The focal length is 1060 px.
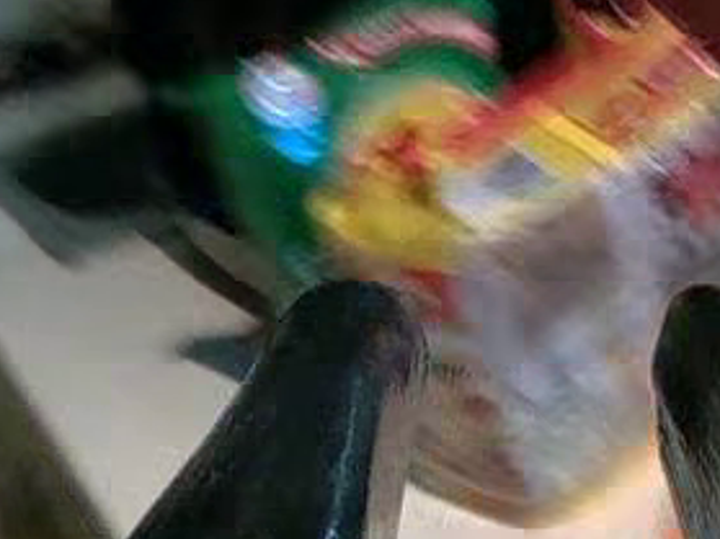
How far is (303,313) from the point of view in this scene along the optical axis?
9.2cm

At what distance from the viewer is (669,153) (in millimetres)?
358

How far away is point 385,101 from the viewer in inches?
16.27

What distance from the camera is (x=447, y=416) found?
370mm

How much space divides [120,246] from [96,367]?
19.5cm

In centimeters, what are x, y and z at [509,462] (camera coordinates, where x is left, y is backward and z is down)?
(-5.1, -35.7, 6.6)

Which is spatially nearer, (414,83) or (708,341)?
(708,341)

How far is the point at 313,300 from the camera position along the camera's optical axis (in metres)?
0.094

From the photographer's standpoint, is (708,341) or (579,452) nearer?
(708,341)

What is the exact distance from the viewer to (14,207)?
0.928 meters

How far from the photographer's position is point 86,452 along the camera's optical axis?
0.514m

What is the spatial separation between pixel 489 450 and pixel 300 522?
11.94 inches

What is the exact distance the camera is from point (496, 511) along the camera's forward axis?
376 millimetres

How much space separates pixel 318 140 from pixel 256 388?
330mm

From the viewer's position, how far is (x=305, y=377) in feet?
0.260

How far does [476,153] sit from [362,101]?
69 mm

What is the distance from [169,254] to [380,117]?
1.189 feet

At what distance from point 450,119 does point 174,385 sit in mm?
239

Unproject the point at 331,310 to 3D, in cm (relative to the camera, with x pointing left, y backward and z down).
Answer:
(0.2, -9.1, 0.4)

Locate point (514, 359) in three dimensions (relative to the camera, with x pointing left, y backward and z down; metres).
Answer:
(-0.051, -0.341, 0.030)
